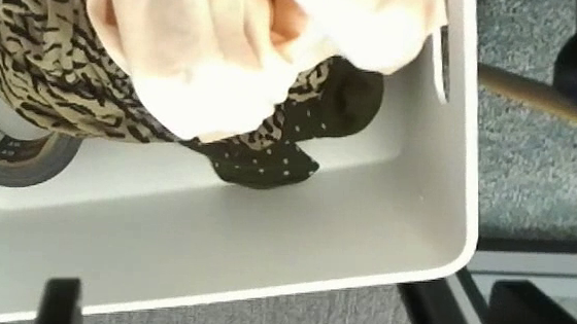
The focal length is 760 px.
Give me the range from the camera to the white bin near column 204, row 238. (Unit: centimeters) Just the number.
57.2
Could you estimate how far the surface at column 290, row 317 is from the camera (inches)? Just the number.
56.0
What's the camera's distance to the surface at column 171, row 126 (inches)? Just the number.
17.5
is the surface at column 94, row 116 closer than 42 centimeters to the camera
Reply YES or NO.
NO
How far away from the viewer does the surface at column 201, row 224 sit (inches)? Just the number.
23.2
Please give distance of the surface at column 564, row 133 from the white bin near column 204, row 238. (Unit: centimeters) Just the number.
98.6
